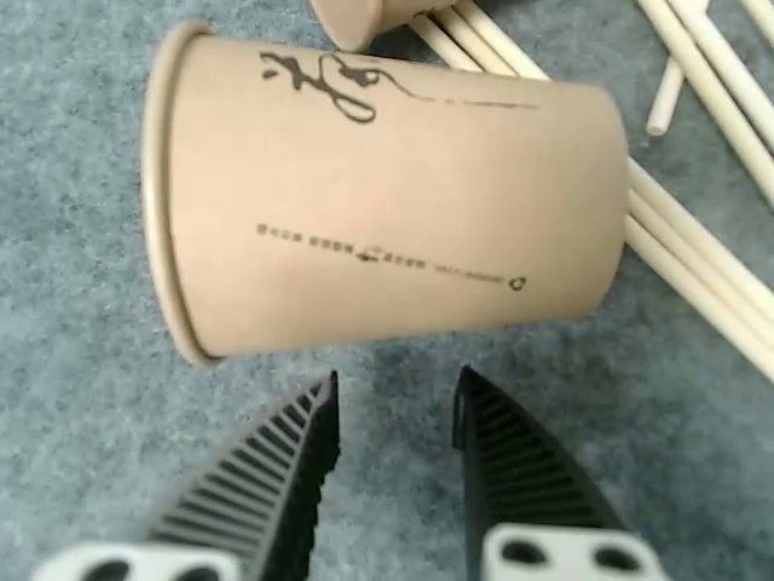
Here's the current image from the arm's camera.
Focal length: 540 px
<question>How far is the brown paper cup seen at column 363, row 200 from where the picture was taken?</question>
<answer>approximately 3.6 inches</answer>
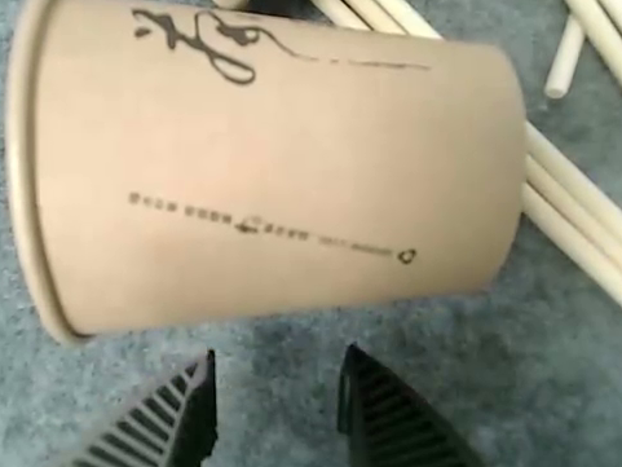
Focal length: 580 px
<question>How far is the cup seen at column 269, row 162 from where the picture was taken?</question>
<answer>approximately 3.6 inches</answer>
